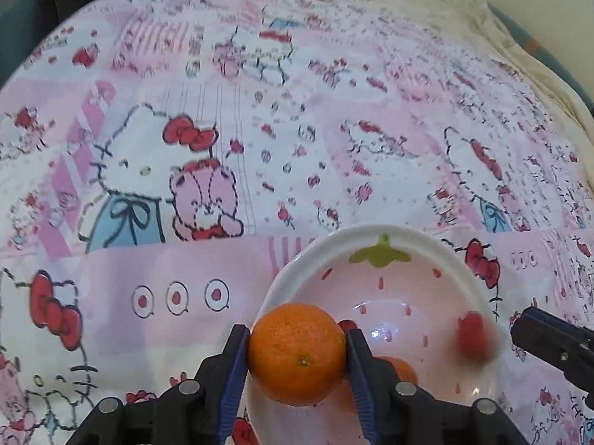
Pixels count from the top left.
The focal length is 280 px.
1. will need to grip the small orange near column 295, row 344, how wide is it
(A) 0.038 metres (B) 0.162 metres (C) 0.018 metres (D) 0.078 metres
(A) 0.038 metres
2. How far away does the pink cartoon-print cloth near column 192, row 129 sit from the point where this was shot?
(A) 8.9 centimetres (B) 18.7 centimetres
(B) 18.7 centimetres
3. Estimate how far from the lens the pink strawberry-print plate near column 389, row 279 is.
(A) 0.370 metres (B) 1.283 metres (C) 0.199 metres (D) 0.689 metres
(C) 0.199 metres
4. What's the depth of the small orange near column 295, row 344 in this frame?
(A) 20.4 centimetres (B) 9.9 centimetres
(B) 9.9 centimetres
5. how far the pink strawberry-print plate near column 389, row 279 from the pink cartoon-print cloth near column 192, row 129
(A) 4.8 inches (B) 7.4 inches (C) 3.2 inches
(B) 7.4 inches
